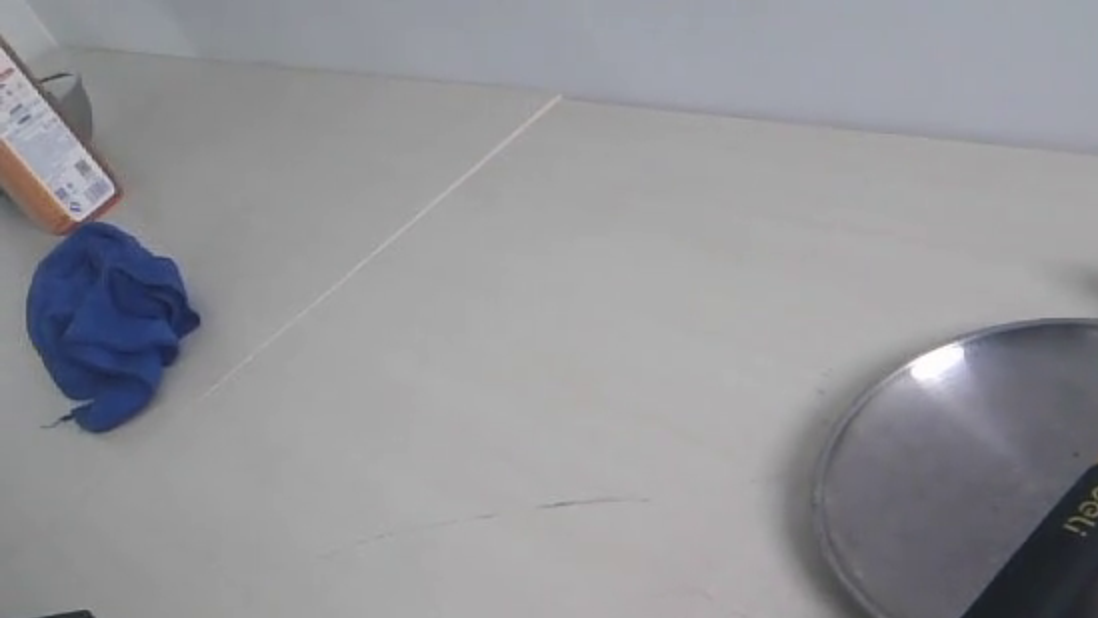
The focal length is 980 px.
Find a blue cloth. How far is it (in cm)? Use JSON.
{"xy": [109, 313], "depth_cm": 78.2}
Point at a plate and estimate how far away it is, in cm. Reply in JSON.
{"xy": [953, 457], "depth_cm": 46.4}
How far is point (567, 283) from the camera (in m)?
0.69
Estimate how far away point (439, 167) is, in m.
0.89
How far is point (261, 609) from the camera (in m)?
0.56
